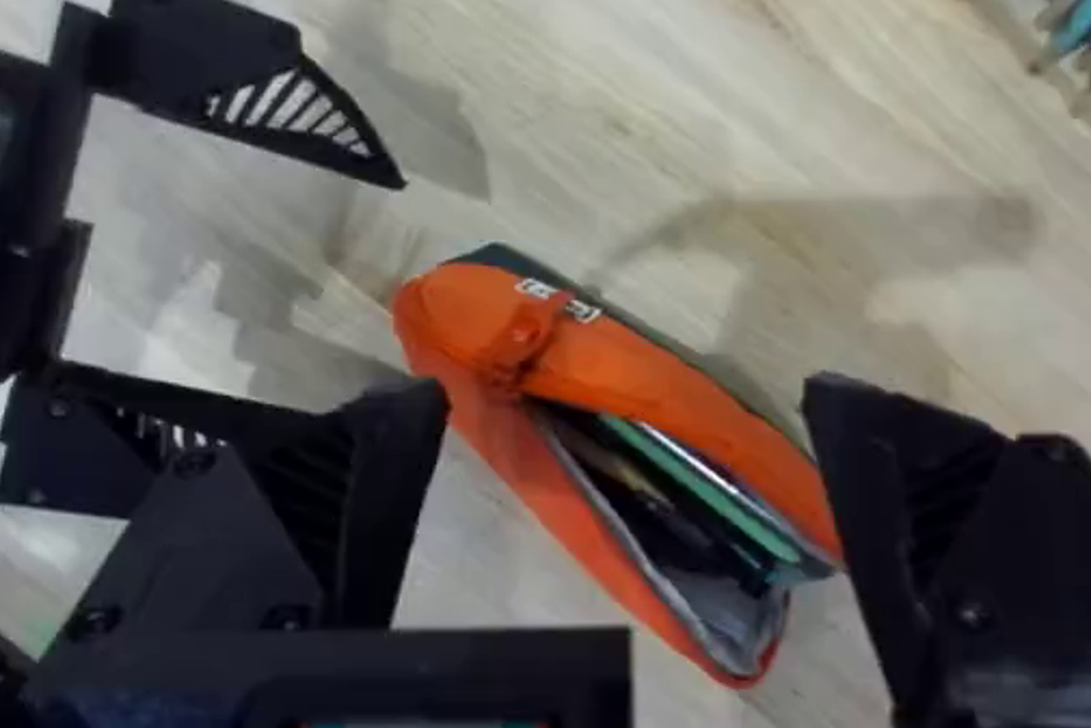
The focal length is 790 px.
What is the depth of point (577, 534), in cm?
33.3
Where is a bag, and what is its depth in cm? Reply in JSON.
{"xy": [534, 353], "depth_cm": 30.6}
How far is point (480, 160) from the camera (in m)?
0.396
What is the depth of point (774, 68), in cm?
37.8
